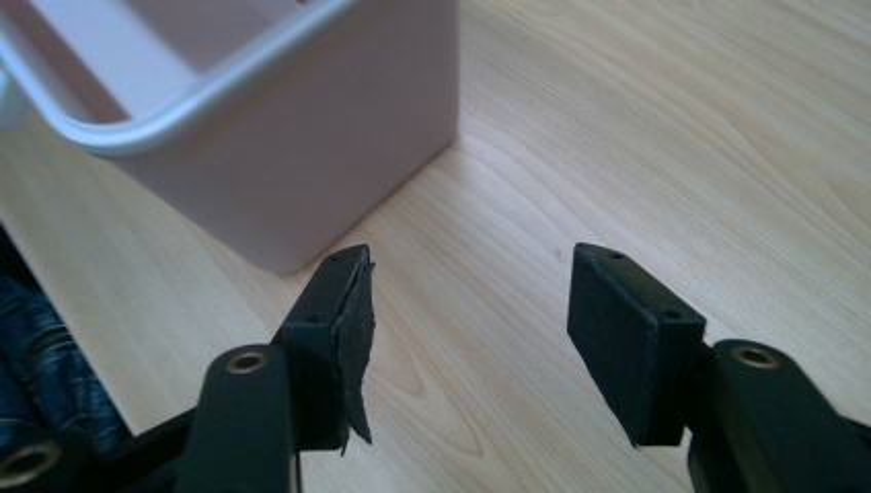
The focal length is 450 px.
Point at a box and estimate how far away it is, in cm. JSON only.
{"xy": [268, 107], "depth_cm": 15.0}
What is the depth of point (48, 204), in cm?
27.9
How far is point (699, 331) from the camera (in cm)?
6.9
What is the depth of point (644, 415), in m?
0.074
